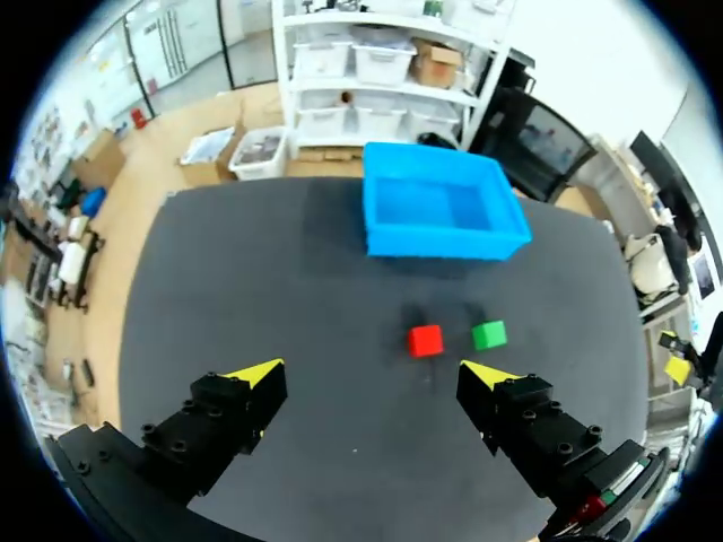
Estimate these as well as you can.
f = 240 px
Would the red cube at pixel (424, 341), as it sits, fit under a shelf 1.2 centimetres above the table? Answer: no
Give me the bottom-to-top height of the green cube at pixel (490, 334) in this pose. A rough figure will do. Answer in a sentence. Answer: It stands 3 centimetres high.
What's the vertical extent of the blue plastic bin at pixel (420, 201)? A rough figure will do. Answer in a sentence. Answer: It's 7 centimetres tall.
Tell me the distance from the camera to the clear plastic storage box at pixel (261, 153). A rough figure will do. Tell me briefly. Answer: Close to 122 centimetres.
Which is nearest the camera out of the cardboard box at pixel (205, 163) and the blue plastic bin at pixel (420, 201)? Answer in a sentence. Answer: It's the blue plastic bin.
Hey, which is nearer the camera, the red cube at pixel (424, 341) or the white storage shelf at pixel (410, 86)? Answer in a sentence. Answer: The red cube is in front.
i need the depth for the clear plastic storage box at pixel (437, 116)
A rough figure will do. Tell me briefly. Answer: 125 centimetres.
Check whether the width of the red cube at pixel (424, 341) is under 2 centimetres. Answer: no
